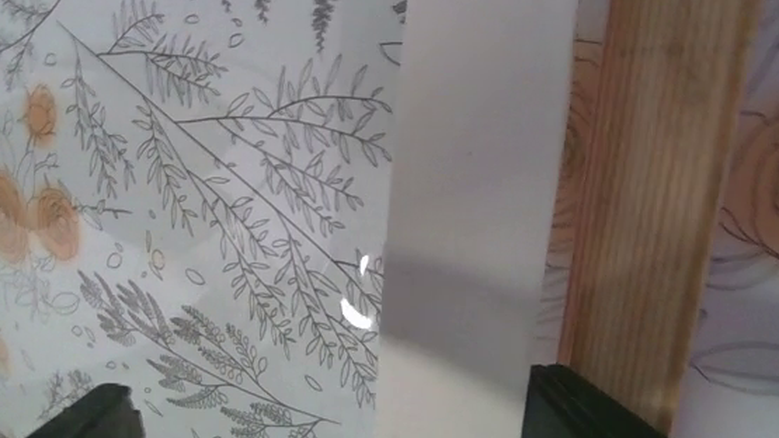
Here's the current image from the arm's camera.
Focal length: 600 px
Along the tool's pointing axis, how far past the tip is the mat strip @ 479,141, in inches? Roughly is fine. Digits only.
1
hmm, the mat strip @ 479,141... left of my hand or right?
right
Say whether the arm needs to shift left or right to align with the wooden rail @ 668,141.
right
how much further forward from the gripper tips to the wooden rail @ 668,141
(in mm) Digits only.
17
